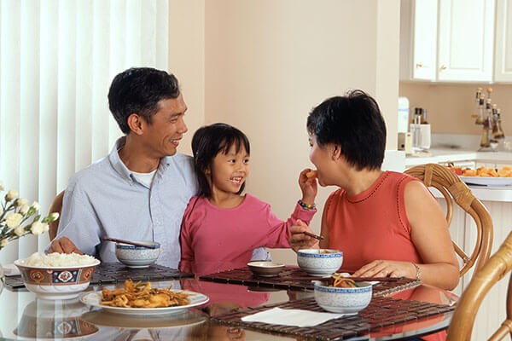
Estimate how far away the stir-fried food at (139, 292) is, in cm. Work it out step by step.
Edges: (101, 293), (189, 297)
Real size ~ 20.5 cm
Apparent size = sqrt((189 - 101)**2 + (297 - 293)**2) = 88 px
Focal length ~ 1200 px
Distance = focal length * real size / apparent size = 1200 * 20.5 / 88 = 279.5 cm
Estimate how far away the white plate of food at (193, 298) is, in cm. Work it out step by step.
Edges: (82, 302), (208, 298)
Real size ~ 29.3 cm
Apparent size = sqrt((208 - 82)**2 + (302 - 298)**2) = 126 px
Distance = focal length * real size / apparent size = 1200 * 29.3 / 126 = 279.0 cm
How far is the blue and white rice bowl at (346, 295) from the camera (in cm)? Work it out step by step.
Edges: (313, 295), (372, 296)
Real size ~ 13.3 cm
Apparent size = sqrt((372 - 313)**2 + (296 - 295)**2) = 59 px
Distance = focal length * real size / apparent size = 1200 * 13.3 / 59 = 270.5 cm
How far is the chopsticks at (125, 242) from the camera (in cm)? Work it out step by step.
Edges: (102, 238), (154, 247)
Real size ~ 14.4 cm
Apparent size = sqrt((154 - 102)**2 + (247 - 238)**2) = 53 px
Distance = focal length * real size / apparent size = 1200 * 14.4 / 53 = 326.0 cm
